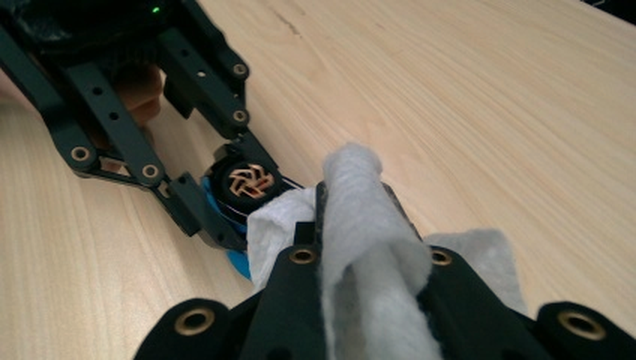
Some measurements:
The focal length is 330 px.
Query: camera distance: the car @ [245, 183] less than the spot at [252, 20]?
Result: yep
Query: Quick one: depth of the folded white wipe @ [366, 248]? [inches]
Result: Estimated at 2.6 inches.
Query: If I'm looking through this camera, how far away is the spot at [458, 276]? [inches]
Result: It's roughly 2.6 inches from the lens.
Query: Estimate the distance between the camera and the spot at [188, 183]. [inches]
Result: About 5.0 inches from the camera.
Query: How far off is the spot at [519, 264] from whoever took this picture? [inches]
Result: I'd say 7.1 inches.
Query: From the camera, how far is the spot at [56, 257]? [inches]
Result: 6.7 inches from the camera.
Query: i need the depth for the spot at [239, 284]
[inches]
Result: About 6.6 inches.
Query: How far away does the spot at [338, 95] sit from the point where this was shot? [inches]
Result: Approximately 10.2 inches.
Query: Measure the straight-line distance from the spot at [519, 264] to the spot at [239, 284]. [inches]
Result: Straight line: 6.1 inches.
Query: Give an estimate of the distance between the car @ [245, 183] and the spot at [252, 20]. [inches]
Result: Straight line: 9.8 inches.
